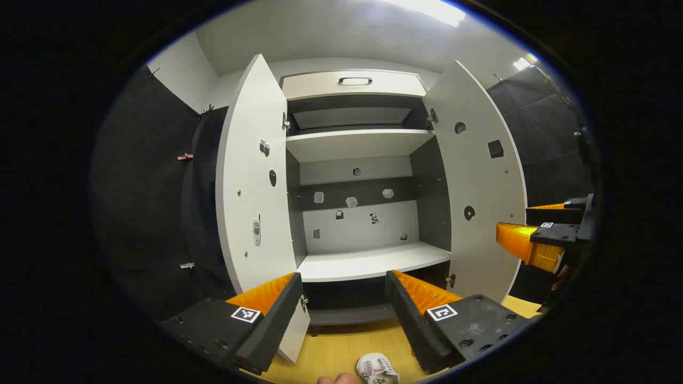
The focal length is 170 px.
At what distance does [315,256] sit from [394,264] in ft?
1.040

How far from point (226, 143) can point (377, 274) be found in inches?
18.48

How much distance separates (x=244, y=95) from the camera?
0.212 metres

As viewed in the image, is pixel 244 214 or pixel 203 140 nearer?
pixel 244 214

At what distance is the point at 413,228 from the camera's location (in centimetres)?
69.6

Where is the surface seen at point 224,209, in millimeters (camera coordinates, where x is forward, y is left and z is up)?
(175, 145, -22)

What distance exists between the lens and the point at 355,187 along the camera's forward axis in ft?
2.348

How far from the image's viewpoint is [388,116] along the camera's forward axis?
0.662 metres

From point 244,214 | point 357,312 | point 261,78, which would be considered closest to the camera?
point 244,214

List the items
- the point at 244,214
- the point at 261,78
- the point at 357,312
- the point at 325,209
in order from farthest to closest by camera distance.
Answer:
the point at 325,209, the point at 357,312, the point at 261,78, the point at 244,214

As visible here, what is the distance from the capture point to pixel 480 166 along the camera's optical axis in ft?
0.960

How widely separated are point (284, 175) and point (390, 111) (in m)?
0.524

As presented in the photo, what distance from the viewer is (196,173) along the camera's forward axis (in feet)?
2.426

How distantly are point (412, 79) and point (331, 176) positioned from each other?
59.2 centimetres

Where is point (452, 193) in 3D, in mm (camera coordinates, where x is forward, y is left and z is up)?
(417, -320, 1)

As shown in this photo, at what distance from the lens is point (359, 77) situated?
0.482m

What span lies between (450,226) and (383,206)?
1.028 feet

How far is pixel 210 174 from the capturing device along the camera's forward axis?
77.5 centimetres

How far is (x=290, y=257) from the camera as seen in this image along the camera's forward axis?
15.52 inches

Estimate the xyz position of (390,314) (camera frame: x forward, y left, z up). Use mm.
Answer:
(400, -156, -438)

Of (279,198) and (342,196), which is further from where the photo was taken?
(342,196)

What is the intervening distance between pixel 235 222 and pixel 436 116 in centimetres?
60.0

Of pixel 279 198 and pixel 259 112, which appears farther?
pixel 279 198
